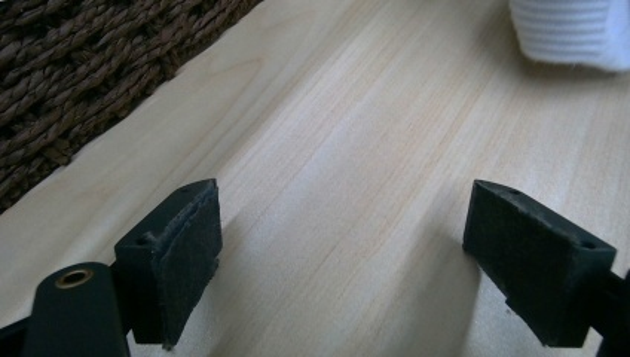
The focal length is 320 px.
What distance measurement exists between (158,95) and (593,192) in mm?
168

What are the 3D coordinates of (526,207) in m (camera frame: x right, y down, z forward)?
(0.049, 0.007, 0.074)

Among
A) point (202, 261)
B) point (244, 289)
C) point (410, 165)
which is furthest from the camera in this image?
point (410, 165)

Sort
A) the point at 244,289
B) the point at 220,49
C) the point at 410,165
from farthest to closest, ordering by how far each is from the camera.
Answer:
the point at 220,49
the point at 410,165
the point at 244,289

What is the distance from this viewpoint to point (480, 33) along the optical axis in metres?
0.153

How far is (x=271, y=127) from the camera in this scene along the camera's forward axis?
126 mm

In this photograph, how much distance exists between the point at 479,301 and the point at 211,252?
0.079 metres

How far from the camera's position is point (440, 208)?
0.110 m

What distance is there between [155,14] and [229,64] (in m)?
0.034

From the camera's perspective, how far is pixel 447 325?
0.305 feet

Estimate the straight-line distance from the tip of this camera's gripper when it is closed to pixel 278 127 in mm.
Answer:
38

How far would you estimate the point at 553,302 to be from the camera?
0.066m

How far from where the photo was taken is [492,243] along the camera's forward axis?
8.2cm

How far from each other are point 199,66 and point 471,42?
0.125 meters

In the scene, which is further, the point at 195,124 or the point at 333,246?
the point at 195,124

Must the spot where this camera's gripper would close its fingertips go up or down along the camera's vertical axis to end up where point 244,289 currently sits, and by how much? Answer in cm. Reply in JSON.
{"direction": "down", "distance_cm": 2.6}

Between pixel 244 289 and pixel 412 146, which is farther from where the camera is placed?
pixel 412 146

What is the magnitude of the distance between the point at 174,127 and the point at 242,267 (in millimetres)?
62

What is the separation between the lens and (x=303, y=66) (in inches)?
5.57

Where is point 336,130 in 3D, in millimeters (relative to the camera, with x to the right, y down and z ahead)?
(8, -19, 125)

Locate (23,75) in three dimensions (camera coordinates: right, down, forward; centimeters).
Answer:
(-8.5, -3.0, 9.3)

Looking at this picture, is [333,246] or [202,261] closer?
[202,261]

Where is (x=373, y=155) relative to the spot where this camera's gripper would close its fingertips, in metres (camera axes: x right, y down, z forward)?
(0.012, -0.016, 0.007)

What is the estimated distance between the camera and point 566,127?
0.126 metres

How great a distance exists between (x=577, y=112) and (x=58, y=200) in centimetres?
19.9

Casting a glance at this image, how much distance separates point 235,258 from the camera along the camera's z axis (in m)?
0.102

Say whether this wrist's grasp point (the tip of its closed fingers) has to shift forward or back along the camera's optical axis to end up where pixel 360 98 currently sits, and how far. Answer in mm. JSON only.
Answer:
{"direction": "forward", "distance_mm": 20}
